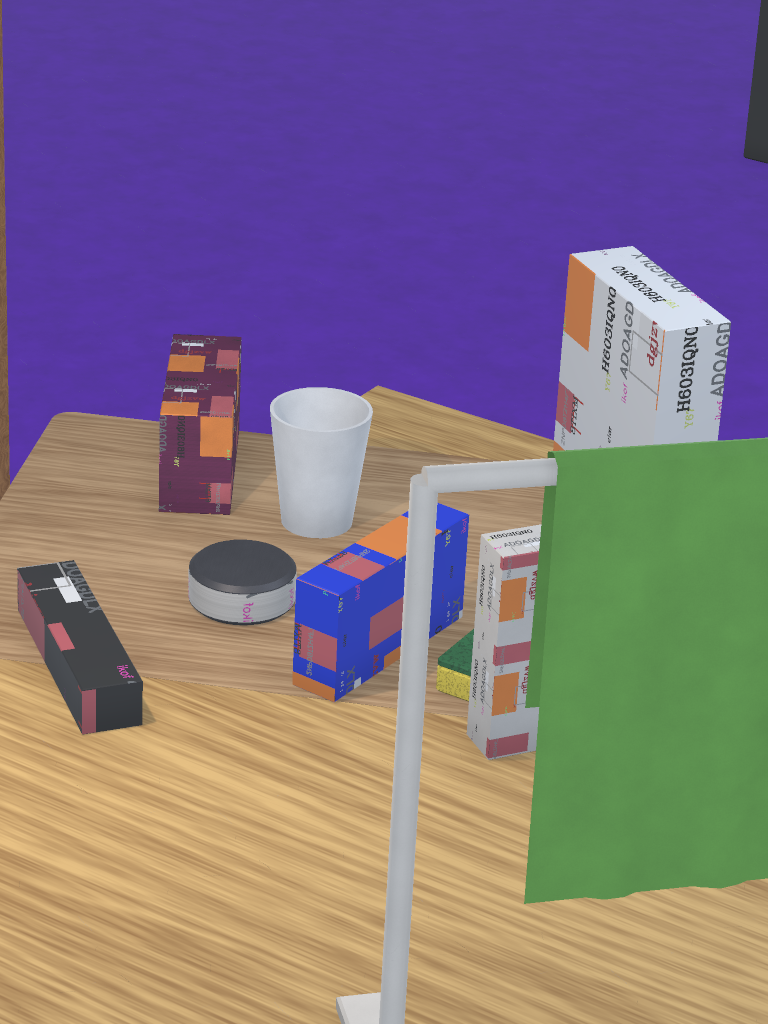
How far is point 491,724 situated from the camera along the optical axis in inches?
79.29

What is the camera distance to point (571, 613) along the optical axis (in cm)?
155.3

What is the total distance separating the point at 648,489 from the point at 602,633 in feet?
0.298

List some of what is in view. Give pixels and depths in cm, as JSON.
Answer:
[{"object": "can", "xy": [242, 582], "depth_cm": 217.5}, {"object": "box", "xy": [200, 424], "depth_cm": 230.8}]

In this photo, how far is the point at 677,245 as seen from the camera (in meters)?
5.093

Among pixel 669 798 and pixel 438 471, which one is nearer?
pixel 438 471

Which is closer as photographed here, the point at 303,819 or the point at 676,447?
the point at 676,447

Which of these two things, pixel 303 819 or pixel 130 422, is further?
pixel 130 422

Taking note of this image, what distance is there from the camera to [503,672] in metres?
1.997

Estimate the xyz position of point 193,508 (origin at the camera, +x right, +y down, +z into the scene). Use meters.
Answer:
(-0.160, -0.003, 2.344)

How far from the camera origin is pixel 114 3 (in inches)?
244.50

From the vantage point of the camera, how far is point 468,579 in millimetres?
2269

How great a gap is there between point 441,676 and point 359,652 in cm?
6.5

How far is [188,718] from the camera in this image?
2.061m

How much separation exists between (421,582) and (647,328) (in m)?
0.725

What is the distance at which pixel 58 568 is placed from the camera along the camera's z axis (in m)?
2.172

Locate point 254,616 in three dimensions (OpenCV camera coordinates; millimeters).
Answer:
(-101, 82, 2179)

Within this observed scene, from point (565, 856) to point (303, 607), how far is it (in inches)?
19.41
